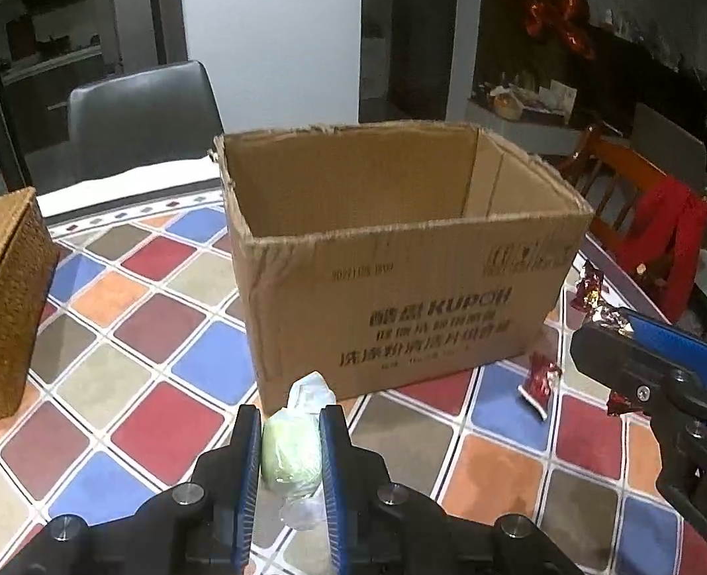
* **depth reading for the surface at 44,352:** 292mm
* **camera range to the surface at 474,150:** 352mm
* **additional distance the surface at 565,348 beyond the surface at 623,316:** 223mm
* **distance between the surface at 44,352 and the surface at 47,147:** 3353mm
